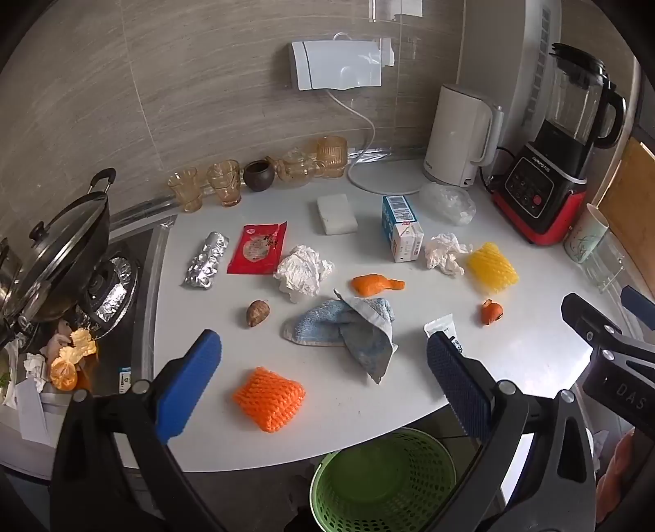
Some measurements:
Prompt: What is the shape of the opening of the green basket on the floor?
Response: The opening is round.

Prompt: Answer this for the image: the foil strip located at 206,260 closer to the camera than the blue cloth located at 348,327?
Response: no

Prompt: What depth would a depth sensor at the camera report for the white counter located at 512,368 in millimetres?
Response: about 280 mm

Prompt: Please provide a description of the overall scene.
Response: A curved white kitchen counter stands against a grey tiled wall, with a stove and a dark pan on the left and a white kettle and a red and black blender on the right. Crumpled paper, foil, netting, a cloth and other small items are scattered across the surface. Black gripper parts with blue pads extend into the foreground, and a green basket sits below the counter.

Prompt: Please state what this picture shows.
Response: The picture shows a kitchen counter with scattered items and appliances on it, viewed from above with black robotic grippers in the foreground.

